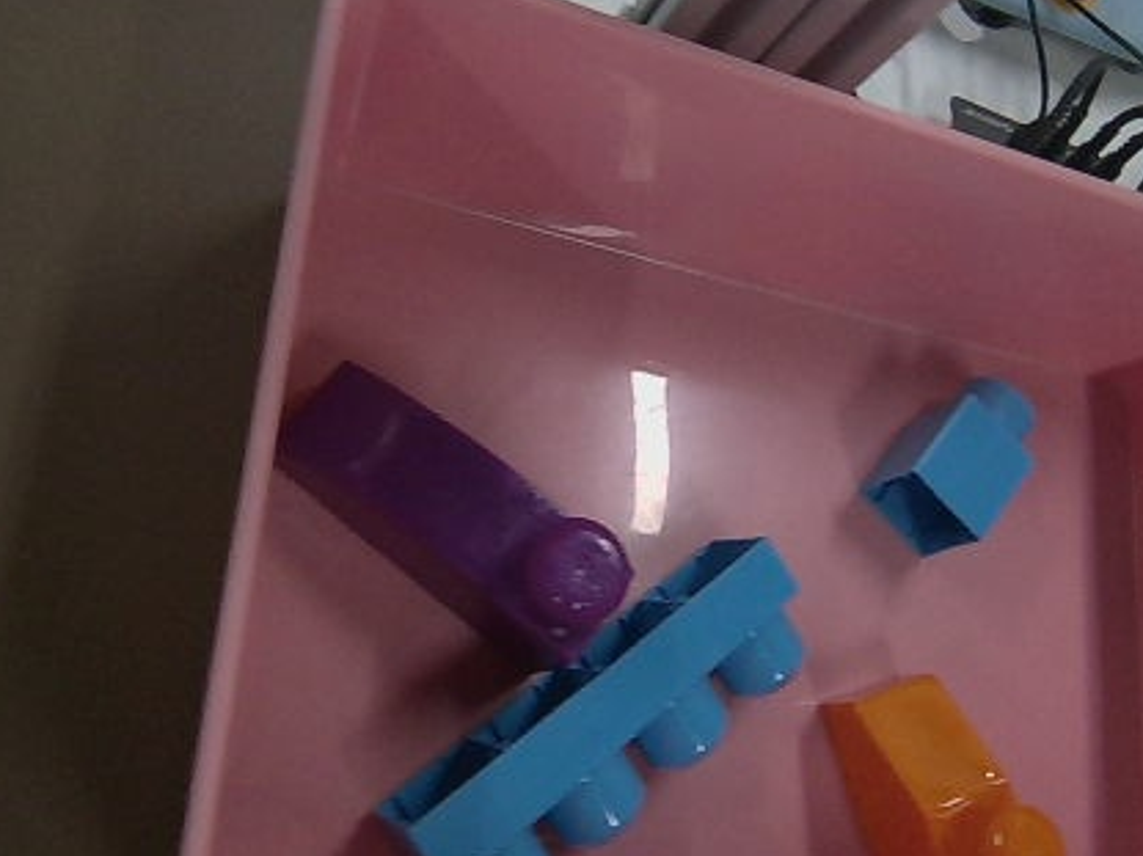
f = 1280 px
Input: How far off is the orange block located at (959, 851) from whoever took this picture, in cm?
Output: Somewhere near 35.4 centimeters.
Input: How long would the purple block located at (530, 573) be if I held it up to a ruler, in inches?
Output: I make the purple block located at (530, 573) about 3.8 inches.
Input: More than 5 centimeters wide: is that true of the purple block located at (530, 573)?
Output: Nope.
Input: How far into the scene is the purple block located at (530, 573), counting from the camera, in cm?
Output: I'd estimate 32.5 centimeters.
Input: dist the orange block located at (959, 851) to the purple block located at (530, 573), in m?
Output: I'd say 0.145 meters.
